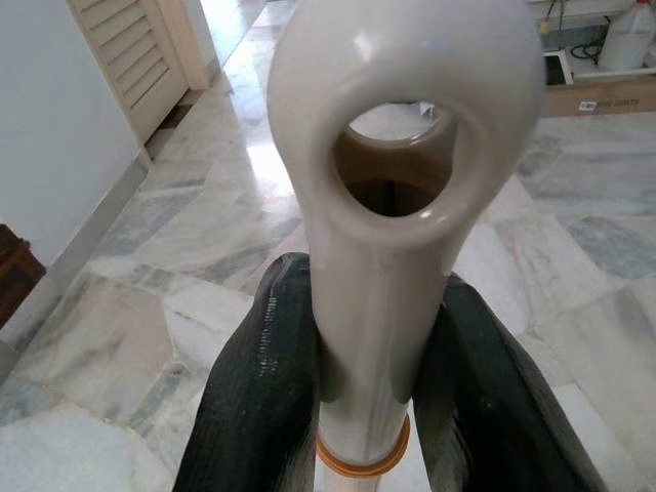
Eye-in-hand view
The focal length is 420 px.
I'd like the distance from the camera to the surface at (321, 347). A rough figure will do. About 7 centimetres
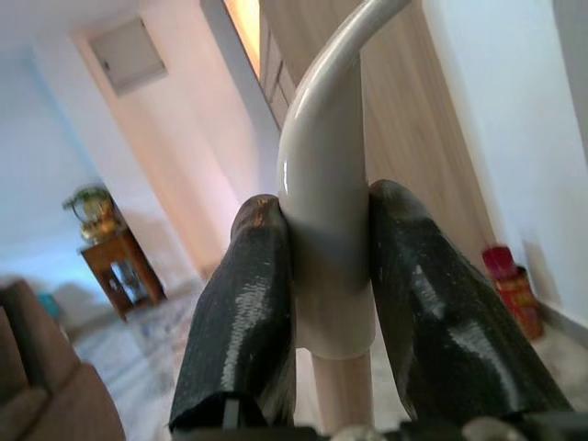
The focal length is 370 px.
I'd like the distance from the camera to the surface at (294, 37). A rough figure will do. About 106 centimetres
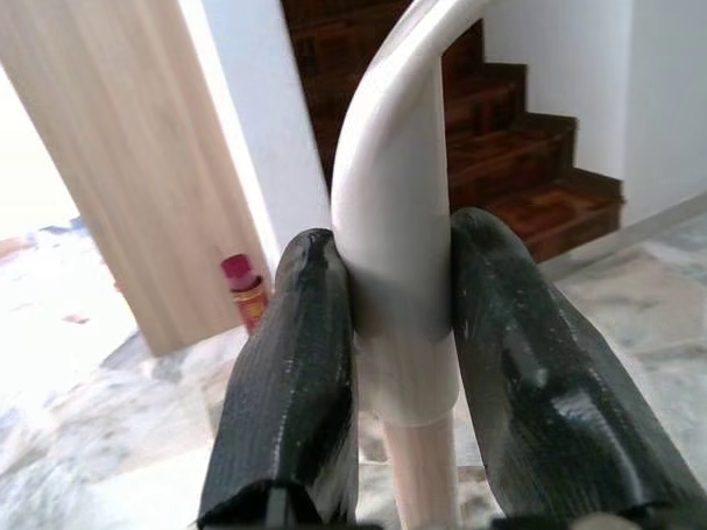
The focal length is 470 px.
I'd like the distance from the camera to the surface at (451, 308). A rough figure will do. About 9 centimetres
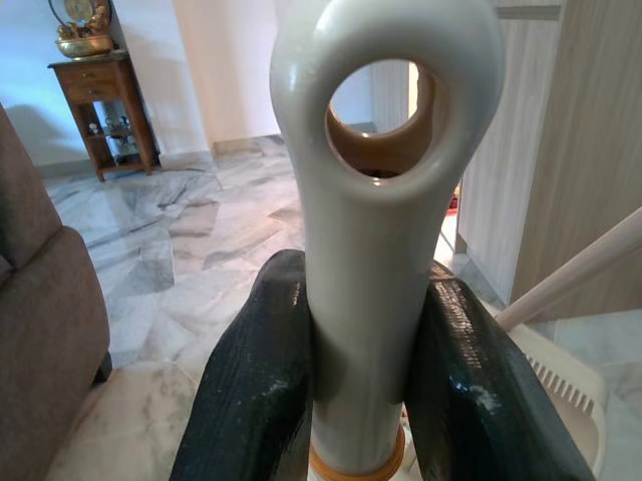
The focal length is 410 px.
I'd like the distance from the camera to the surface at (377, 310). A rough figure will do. About 6 centimetres
